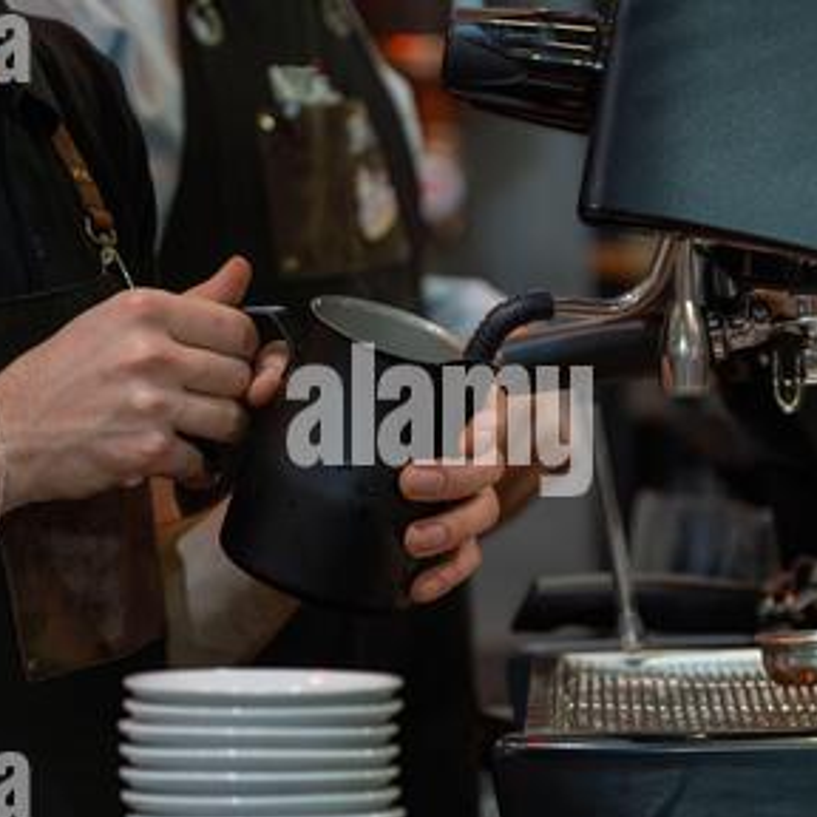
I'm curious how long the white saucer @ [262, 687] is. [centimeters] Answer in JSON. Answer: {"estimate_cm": 13}
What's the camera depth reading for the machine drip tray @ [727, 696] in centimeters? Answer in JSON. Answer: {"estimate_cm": 187}
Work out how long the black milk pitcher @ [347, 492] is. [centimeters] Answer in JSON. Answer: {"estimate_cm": 14}
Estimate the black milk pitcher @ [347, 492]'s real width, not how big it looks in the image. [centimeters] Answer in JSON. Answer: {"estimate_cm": 10}
